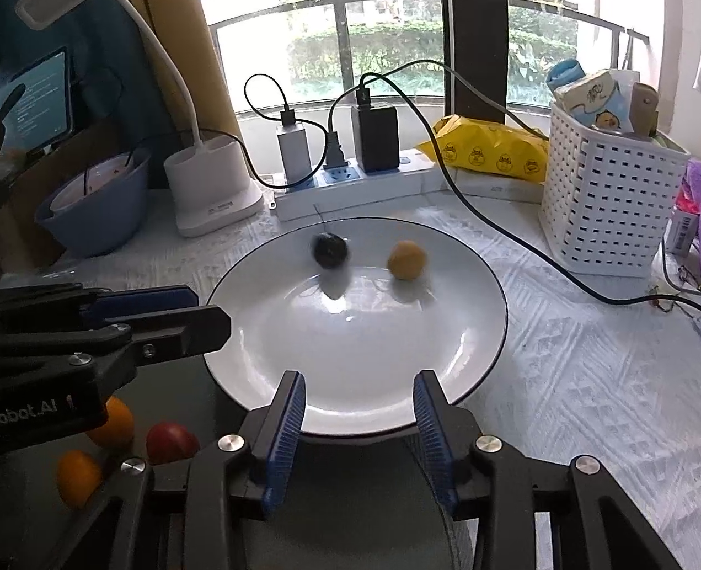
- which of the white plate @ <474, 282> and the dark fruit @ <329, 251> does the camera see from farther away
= dark fruit
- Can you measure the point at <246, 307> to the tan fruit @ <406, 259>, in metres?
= 0.110
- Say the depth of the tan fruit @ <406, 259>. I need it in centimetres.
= 22.2
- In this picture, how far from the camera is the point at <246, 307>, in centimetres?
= 21.6
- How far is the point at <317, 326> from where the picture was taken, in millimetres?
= 212
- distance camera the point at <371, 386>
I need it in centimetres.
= 17.4
